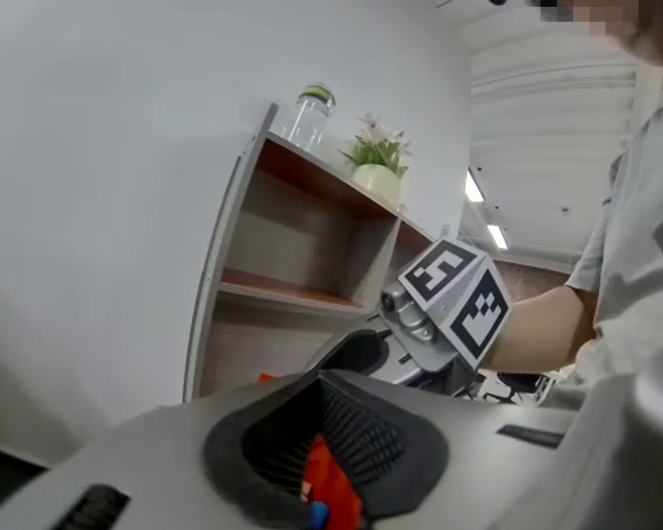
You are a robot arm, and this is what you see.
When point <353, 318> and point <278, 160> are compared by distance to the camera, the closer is point <278, 160>.
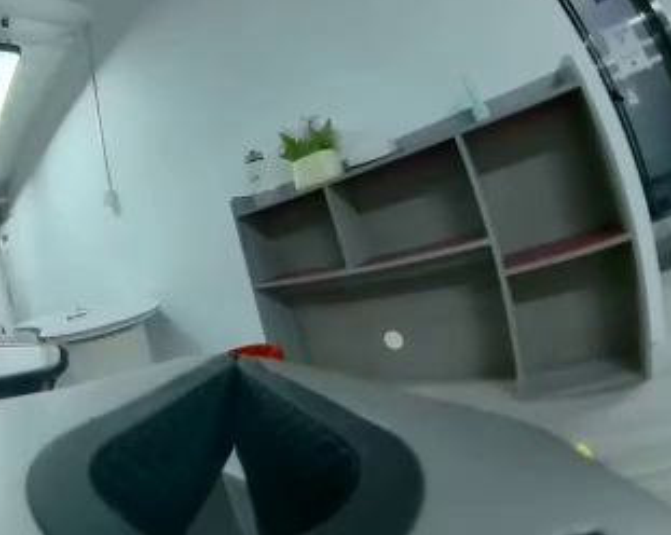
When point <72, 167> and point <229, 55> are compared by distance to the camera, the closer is point <229, 55>.
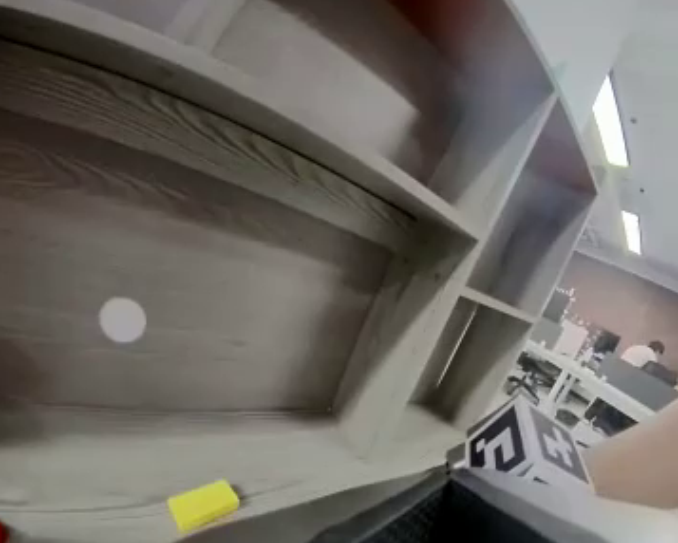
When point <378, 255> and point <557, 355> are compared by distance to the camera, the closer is point <378, 255>.
